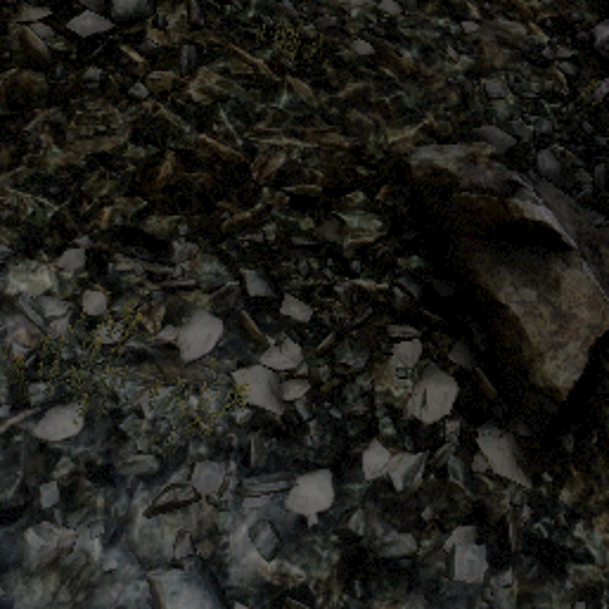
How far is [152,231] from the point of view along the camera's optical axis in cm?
314

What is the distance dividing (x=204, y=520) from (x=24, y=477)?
556 millimetres

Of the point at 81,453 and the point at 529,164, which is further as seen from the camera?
the point at 529,164

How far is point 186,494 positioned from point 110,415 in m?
0.37

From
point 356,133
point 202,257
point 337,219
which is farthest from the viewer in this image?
point 356,133

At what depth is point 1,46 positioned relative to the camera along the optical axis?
136 inches

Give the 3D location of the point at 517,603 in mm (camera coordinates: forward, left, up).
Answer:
(2721, -738, -976)

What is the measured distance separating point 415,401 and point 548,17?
2.81 metres

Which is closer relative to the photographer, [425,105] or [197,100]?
[197,100]

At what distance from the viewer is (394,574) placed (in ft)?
8.85

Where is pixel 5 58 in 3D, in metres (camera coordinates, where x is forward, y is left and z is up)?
(3.39, 1.27, 1.09)

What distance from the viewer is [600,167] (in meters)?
3.77

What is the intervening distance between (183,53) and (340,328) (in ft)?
5.05

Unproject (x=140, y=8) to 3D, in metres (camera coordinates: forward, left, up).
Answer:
(3.65, 0.79, 1.44)

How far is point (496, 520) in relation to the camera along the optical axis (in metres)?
2.84

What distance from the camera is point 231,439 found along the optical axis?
2811 mm

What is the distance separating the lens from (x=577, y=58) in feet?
14.0

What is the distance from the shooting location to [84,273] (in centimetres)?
300

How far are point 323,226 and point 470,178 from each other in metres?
0.68

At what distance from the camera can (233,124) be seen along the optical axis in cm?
348

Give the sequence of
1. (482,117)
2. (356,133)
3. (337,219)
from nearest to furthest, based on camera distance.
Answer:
(337,219) < (356,133) < (482,117)

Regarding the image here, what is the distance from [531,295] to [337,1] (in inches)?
83.3

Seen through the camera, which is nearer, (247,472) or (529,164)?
(247,472)
